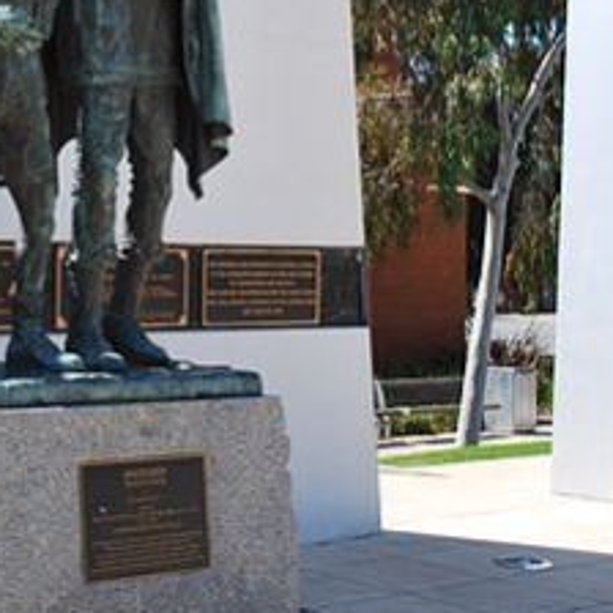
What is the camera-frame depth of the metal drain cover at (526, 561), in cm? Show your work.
Edge pixels: (493, 561), (552, 565)
Physical size across the line of sight ≈ 31.7 cm
Size in pixels = √((552 − 493)² + (565 − 561)²) = 59 px
Focal length ≈ 1750 px
Depth = focal length × physical size / size in pixels = 1750 × 31.7 / 59 = 940.3 cm
